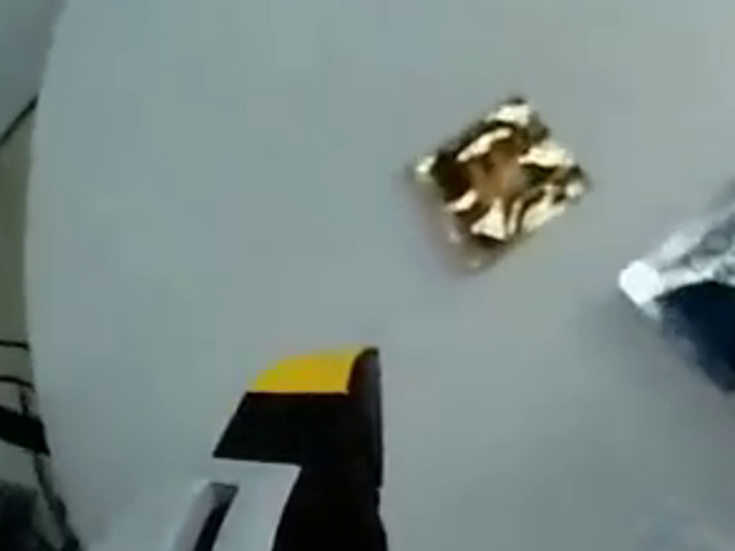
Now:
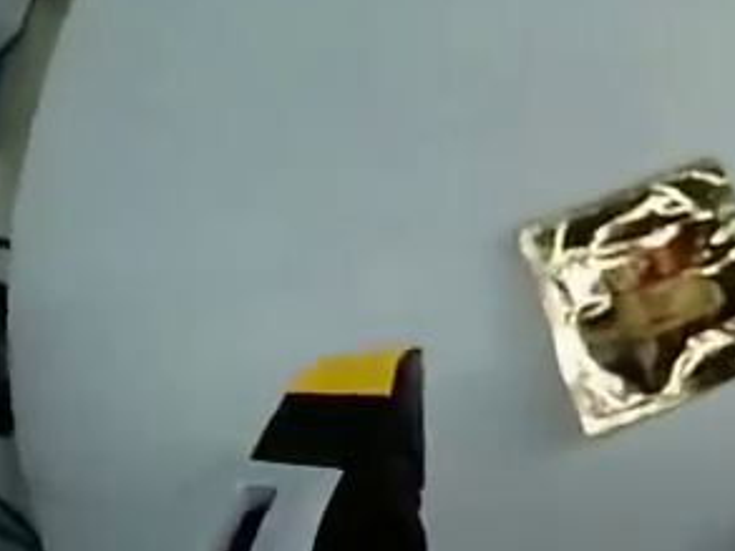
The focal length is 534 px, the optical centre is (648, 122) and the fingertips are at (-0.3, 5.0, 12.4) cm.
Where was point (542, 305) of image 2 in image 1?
[432, 203]
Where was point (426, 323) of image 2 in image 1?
[353, 251]
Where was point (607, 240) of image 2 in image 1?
[463, 156]
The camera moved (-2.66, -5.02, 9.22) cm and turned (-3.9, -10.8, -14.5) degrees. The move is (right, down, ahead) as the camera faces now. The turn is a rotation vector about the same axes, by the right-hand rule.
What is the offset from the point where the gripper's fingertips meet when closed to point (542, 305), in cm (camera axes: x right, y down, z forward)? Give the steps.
Match in image 1: (432, 203)
Lens distortion: noticeable, but triangulation still works here
Corrected for the turn = (432, 203) rotated by (3.9, 10.8, 14.5) degrees = (534, 122)
Disparity in y = 122 − 305 = -183 px
Pixels from centre = 122 − 122 = 0 px
Depth = (focal length × move down − pixels from centre × move ahead) ÷ disparity = (534 × (-5.02) − 0 × 9.22) ÷ (-183) = (-2680.68 − 0) ÷ (-183) = -2680.68 ÷ (-183) = 14.6 cm
Right of the camera ≈ -3.1 cm
Down from the camera ≈ 5.3 cm
Offset = (right, down, depth) − fingertips = (-3.1, 5.3, 14.6) − (-0.3, 5.0, 12.4) = (-2.8, 0.3, 2.2) cm
Between the fingers? no
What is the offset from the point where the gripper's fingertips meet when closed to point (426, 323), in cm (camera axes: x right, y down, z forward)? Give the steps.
Match in image 1: (353, 251)
Lens distortion: too large to triangulate
Estimated depth ≈ 13.5 cm
Right of the camera ≈ -6.3 cm
Down from the camera ≈ 5.7 cm
Offset = (right, down, depth) − fingertips = (-6.3, 5.7, 13.5) − (-0.3, 5.0, 12.4) = (-6.0, 0.7, 1.1) cm
Between the fingers? no
